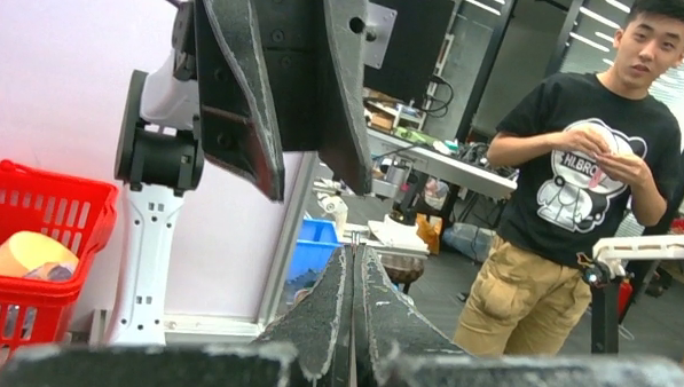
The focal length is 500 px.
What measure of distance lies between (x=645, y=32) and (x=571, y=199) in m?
0.475

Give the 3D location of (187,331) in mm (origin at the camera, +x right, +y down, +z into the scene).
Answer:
(-271, 244, 879)

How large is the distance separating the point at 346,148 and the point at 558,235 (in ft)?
4.557

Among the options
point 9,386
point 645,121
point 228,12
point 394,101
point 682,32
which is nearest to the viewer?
point 9,386

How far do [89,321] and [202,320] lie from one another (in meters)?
0.184

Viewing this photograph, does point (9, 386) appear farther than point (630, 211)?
No

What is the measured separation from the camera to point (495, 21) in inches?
203.39

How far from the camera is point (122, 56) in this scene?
73.8cm

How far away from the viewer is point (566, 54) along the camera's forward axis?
4.644 metres

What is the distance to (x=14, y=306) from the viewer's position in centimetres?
49.6

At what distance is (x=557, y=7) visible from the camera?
4.796 meters

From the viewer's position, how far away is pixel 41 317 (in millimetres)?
505

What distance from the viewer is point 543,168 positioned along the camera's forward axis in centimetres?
142.9

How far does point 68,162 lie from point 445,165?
0.660m

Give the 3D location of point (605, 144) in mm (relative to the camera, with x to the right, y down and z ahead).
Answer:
(691, -127, 1264)

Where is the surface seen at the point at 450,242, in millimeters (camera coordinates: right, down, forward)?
(950, 424, 4268)

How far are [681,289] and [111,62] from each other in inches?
215.35

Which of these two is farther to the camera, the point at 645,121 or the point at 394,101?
the point at 645,121

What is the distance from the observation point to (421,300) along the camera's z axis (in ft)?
10.267

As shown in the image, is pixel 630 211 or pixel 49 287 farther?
pixel 630 211

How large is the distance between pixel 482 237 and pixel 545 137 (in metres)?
2.944

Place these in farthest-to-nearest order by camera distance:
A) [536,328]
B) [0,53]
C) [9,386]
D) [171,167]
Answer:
[536,328] > [0,53] > [171,167] > [9,386]

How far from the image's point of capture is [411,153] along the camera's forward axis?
997mm
